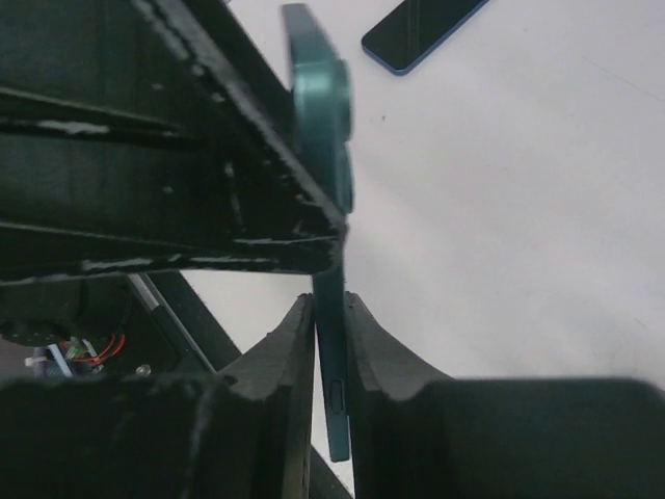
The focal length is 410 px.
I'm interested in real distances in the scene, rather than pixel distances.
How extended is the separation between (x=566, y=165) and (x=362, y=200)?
19.4 cm

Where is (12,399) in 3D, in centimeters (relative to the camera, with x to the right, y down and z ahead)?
(-2.7, 1.2, 3.3)

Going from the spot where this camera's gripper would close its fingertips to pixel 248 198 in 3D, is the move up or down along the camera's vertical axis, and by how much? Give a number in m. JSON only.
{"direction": "up", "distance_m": 0.028}

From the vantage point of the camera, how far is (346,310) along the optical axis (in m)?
0.122

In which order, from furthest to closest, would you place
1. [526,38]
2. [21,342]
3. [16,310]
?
[526,38], [21,342], [16,310]

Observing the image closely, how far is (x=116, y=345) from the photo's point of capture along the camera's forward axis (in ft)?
1.362

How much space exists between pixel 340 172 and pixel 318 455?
0.335 metres

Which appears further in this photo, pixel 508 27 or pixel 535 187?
pixel 508 27

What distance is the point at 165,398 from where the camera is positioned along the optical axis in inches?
1.31

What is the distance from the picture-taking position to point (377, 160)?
1.382 ft

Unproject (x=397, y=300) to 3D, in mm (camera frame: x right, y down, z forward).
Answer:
(59, 42, 374)

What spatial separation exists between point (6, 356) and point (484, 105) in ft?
1.954

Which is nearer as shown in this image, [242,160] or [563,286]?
[242,160]

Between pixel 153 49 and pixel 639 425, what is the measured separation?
7.1cm

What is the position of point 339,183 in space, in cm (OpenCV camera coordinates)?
(0.1, -1.4, 7.9)

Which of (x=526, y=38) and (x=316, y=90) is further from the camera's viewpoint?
(x=526, y=38)

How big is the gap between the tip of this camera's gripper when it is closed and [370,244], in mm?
251

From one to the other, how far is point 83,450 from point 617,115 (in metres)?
0.471

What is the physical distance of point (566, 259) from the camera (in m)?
0.350

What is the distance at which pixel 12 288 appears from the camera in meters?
0.292

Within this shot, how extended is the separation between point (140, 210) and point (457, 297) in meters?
0.332

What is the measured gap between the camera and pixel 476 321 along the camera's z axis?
353 mm

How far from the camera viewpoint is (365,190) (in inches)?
16.32

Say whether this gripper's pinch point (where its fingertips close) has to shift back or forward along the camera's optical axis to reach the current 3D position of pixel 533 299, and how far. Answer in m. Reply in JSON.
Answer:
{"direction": "forward", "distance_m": 0.197}

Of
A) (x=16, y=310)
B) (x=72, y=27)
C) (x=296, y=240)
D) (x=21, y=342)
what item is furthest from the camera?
(x=21, y=342)

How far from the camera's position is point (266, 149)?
0.069m

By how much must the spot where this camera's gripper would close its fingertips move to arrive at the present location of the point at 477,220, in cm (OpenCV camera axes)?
(13.6, -5.0, 22.9)
